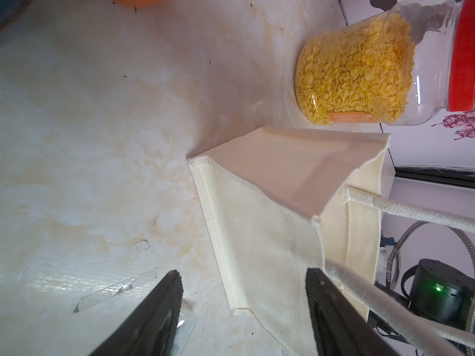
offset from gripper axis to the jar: 18 cm to the right, 9 cm up.
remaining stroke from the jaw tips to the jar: 19 cm.
